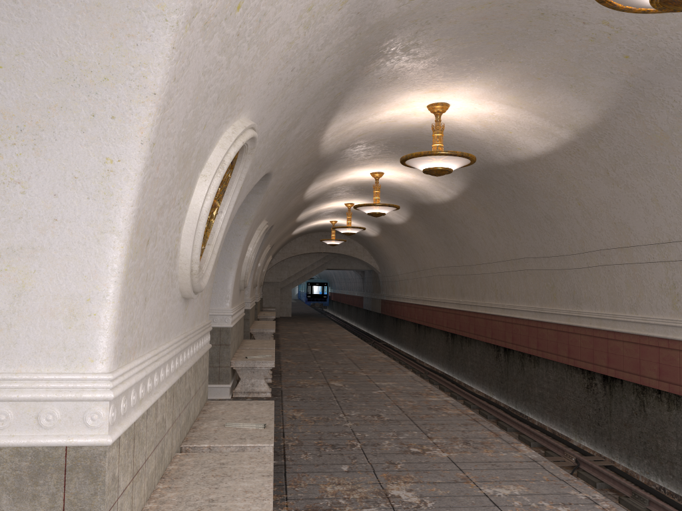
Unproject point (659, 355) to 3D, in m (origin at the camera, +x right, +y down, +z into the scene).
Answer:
(4.15, 1.30, 7.68)

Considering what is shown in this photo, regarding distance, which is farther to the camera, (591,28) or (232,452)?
(591,28)

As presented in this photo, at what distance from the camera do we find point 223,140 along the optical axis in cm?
342

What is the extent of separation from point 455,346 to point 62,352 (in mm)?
15317

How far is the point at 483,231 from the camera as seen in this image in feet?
42.3

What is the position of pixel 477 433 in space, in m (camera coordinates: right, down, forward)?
(1.48, 1.93, 6.38)

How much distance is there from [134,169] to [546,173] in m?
7.86

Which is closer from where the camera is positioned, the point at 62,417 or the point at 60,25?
the point at 60,25

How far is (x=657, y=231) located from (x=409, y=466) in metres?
4.58

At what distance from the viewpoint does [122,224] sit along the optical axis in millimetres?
2179

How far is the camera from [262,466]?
11.3 feet

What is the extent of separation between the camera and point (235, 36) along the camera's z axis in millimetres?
2596

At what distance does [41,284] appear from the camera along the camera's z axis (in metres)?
2.17

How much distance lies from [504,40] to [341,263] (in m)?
23.9

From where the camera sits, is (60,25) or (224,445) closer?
(60,25)

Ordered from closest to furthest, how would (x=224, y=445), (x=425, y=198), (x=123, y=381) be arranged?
(x=123, y=381), (x=224, y=445), (x=425, y=198)

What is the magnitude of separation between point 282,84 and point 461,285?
40.5 feet

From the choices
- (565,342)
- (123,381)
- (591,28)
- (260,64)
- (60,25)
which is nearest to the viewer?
(60,25)

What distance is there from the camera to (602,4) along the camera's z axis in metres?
3.44

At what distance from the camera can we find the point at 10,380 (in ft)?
6.98

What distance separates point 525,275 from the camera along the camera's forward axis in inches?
460

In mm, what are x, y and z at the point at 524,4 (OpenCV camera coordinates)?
(1575, -2152, 5068)

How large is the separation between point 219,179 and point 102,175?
49.5 inches
